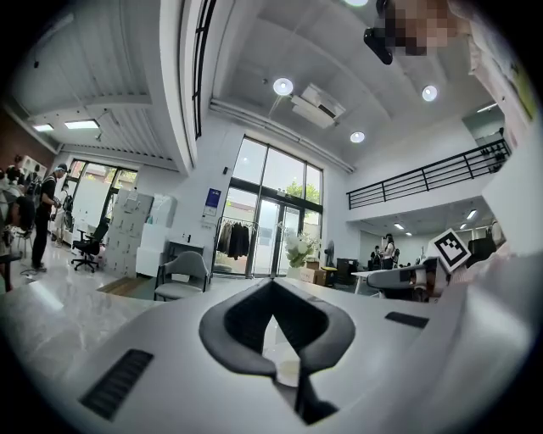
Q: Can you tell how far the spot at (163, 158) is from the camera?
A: Approx. 250.1 cm.
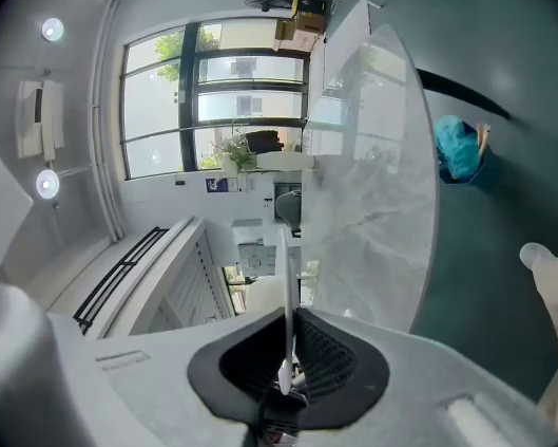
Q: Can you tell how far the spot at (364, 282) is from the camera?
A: Approx. 27.2 cm.
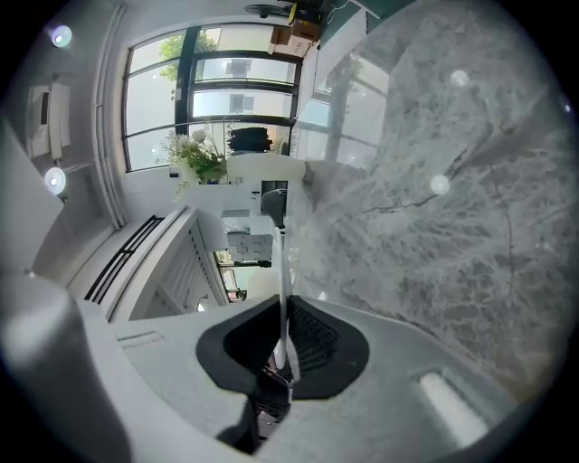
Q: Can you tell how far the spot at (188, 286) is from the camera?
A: Approx. 288.1 cm.
